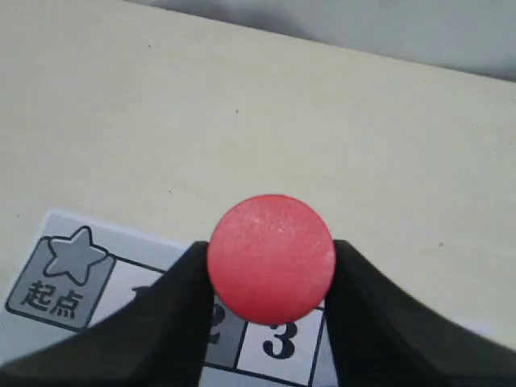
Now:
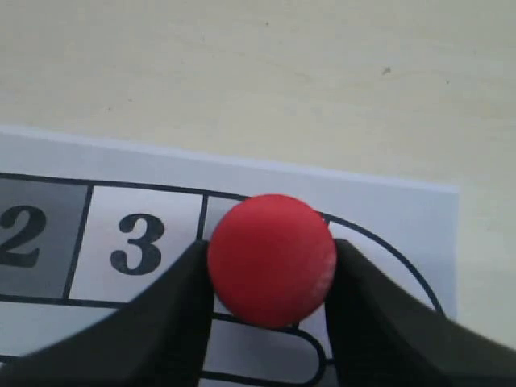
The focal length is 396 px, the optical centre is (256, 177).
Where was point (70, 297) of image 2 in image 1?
[237, 367]
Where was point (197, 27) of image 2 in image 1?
[321, 201]
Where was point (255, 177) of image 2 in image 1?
hidden
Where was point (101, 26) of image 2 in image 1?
[264, 193]
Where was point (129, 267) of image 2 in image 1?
[274, 353]
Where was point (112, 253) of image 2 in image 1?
[264, 342]
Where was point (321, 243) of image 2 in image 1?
moved
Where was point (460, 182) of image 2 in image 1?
[486, 326]
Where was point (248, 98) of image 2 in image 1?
hidden
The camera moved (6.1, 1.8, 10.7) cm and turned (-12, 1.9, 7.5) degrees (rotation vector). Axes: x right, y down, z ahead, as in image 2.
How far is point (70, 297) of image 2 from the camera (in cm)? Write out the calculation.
Match in image 1: (237, 367)
Lens distortion: small
Corrected for the turn = (237, 367) rotated by (12, -1.9, -7.5) degrees = (244, 275)
Parallax in x = 244 - 70 = 174 px
Pixels from centre = 244 - 256 = -12 px
Depth = (focal length * move right - pixels from centre * move ahead) / parallax = (396 * 6.1 - (-12) * 10.7) / 174 = (2415.6 - (-128.4)) / 174 = 2544 / 174 = 14.6 cm
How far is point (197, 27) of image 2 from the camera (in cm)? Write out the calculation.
Match in image 1: (321, 201)
Lens distortion: small
Corrected for the turn = (321, 201) rotated by (12, -1.9, -7.5) degrees = (305, 110)
Parallax in x = 305 - 197 = 108 px
Pixels from centre = 305 - 256 = 49 px
Depth = (focal length * move right - pixels from centre * move ahead) / parallax = (396 * 6.1 - 49 * 10.7) / 108 = (2415.6 - 524.3) / 108 = 1891.3 / 108 = 17.5 cm
